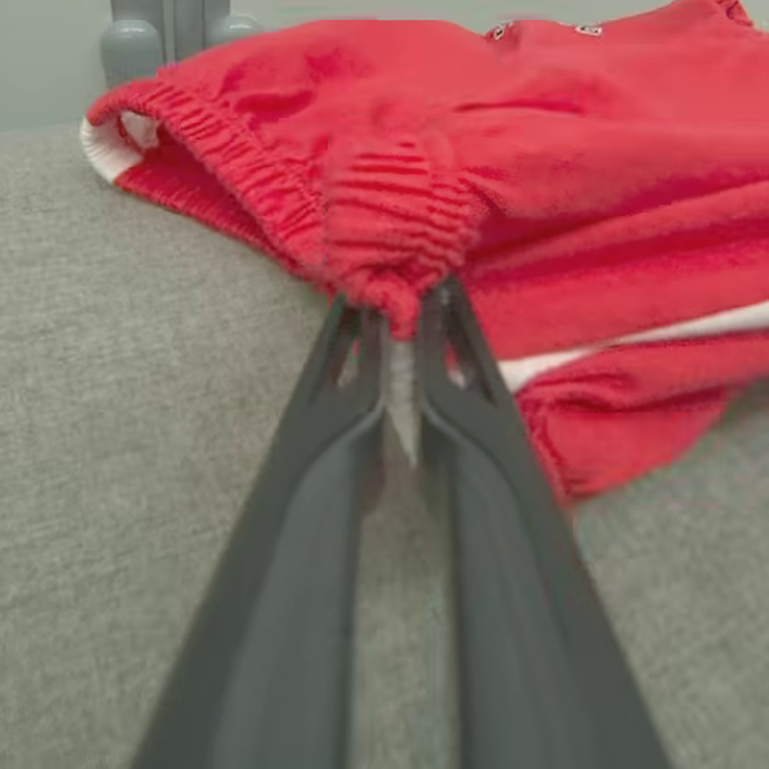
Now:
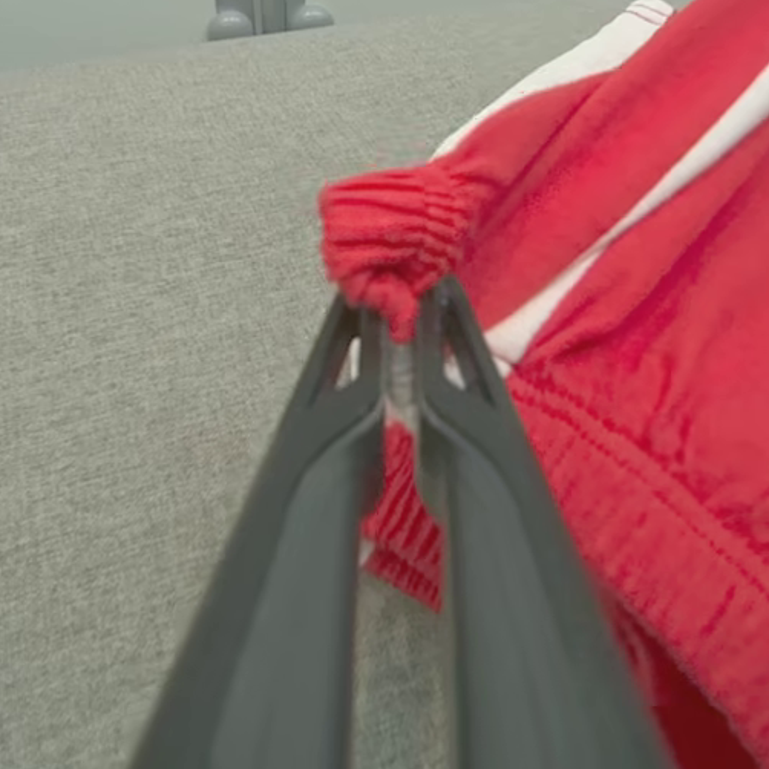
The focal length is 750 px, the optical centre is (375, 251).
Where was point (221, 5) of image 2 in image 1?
[118, 10]
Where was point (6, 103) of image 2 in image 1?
out of view
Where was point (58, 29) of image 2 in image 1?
out of view
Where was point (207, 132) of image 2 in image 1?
[28, 403]
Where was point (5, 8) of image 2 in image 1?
out of view
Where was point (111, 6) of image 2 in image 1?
out of view
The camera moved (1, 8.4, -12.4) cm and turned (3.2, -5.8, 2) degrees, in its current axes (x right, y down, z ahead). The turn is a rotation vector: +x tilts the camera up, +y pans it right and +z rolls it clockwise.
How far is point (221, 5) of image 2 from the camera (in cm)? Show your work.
Match in image 1: (118, 10)
Lens distortion: small
With the camera's turn undone = (118, 10) rotated by (-3.2, 5.8, -2) degrees = (196, 69)
Shift in y = 69 - 5 = 64 px
Pixels from centre = 69 - 251 = -182 px
Depth = (focal length × move down - pixels from centre × move ahead) / shift = (750 × 8.4 - (-182) × (-12.4)) / 64 = (6300 - 2256.8) / 64 = 4043.2 / 64 = 63.2 cm
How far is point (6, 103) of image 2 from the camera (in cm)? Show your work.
Match in image 1: out of view, so can't triangulate
Depth by eye ≈ 29.3 cm
